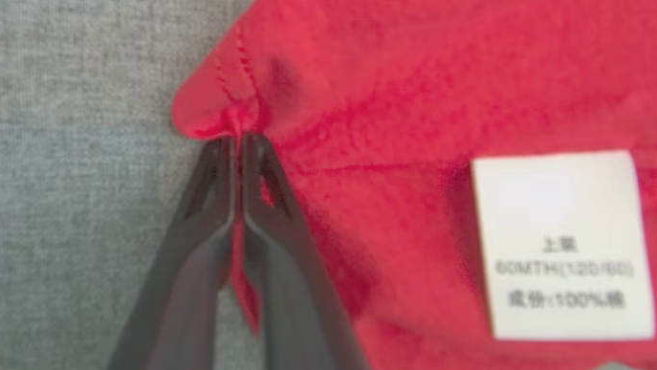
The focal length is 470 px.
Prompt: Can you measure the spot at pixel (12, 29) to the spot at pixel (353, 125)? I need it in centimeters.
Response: 6.6 centimeters

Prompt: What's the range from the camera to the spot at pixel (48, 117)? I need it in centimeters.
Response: 7.6 centimeters

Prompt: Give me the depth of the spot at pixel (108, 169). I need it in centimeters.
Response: 8.2 centimeters

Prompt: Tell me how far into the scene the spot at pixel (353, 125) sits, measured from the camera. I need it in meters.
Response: 0.094 meters

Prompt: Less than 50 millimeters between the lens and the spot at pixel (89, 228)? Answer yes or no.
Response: no

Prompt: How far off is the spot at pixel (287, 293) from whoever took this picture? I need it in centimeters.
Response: 7.1 centimeters

